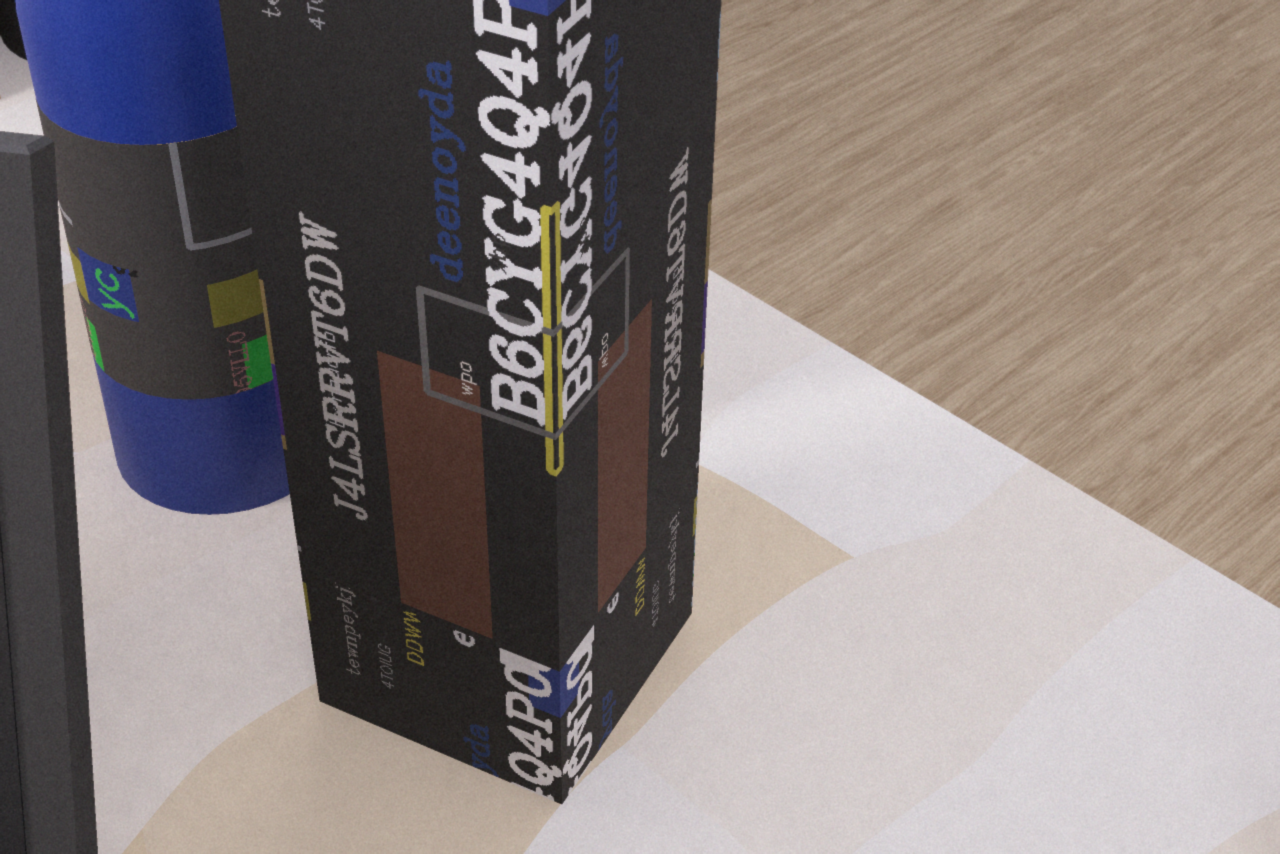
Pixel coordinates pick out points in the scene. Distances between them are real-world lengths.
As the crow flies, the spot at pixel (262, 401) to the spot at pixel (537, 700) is 124 mm.
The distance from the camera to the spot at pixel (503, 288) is 339 mm.
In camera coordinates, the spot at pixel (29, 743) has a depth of 310 mm.
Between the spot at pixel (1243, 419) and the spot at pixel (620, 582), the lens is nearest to the spot at pixel (620, 582).
